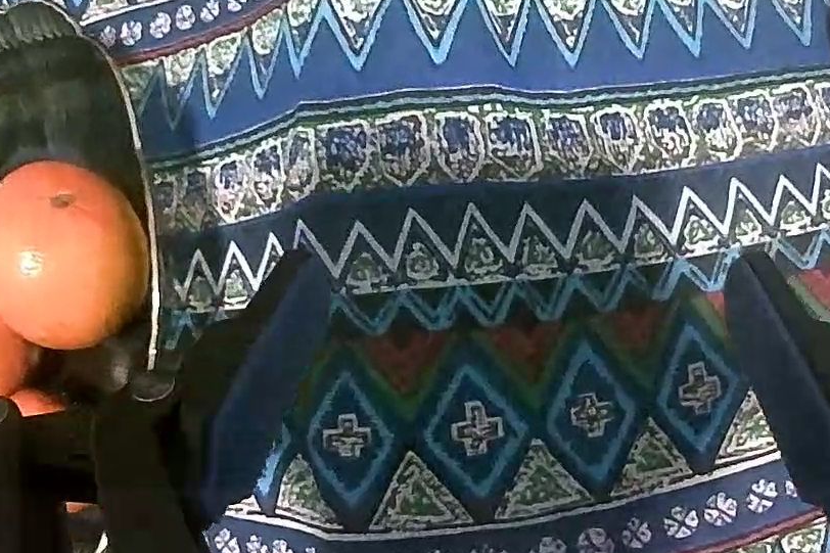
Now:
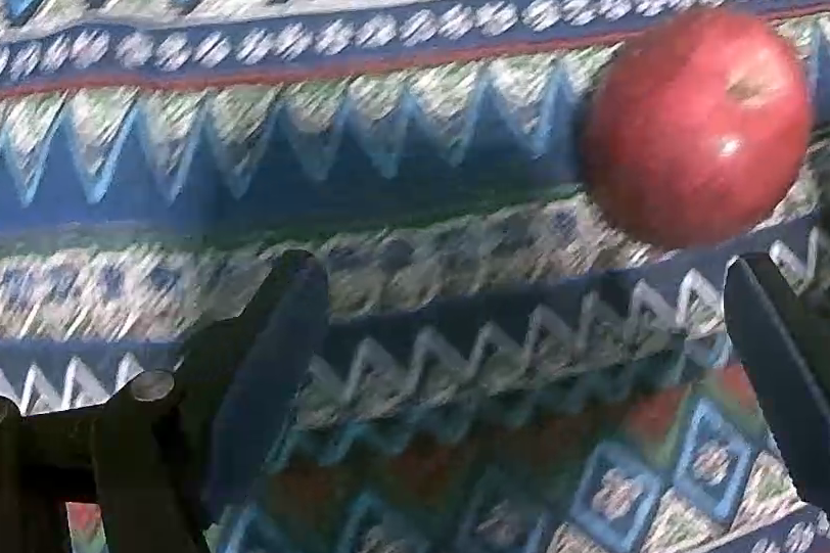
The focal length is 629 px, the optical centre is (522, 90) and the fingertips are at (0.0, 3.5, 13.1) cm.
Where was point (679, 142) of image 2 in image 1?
out of view
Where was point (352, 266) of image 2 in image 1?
[671, 126]
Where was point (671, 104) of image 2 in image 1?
out of view
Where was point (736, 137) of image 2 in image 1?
out of view
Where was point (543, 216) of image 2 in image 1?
[816, 91]
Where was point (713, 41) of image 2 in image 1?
out of view
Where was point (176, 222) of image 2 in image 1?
[518, 84]
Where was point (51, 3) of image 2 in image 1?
out of view
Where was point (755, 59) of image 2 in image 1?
out of view
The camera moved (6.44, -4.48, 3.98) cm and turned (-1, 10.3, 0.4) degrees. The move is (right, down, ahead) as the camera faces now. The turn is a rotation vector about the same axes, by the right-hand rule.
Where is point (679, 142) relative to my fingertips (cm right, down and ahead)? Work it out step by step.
Match in image 1: out of view, so can't triangulate
Depth by eye ≈ 16.3 cm
Right of the camera = (x − centre x) × depth / focal length = (679 − 522) × 16.3 / 629 = 4.1 cm
Down from the camera = (y − centre y) × depth / focal length = (142 − 90) × 16.3 / 629 = 1.3 cm
Offset = (right, down, depth) − fingertips = (4.1, 1.3, 16.3) − (0.0, 3.5, 13.1) = (4.1, -2.2, 3.2) cm
If I closed now, would that point be between the fingertips? no
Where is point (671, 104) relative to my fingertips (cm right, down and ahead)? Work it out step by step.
Match in image 1: out of view, so can't triangulate
Depth by eye ≈ 16.6 cm
Right of the camera = (x − centre x) × depth / focal length = (671 − 522) × 16.6 / 629 = 3.9 cm
Down from the camera = (y − centre y) × depth / focal length = (104 − 90) × 16.6 / 629 = 0.4 cm
Offset = (right, down, depth) − fingertips = (3.9, 0.4, 16.6) − (0.0, 3.5, 13.1) = (3.9, -3.1, 3.5) cm
If I closed now, would that point be between the fingertips? no
